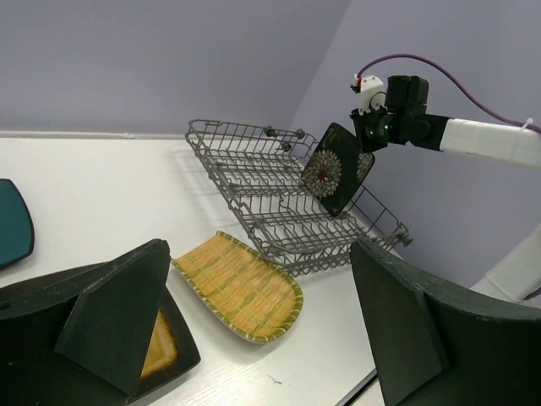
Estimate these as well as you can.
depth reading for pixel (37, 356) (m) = 0.067
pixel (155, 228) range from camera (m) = 0.594
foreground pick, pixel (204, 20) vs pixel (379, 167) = pixel (204, 20)
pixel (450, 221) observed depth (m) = 0.820
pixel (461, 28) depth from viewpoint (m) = 0.747
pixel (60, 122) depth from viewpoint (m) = 0.701
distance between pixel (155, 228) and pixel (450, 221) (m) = 0.692
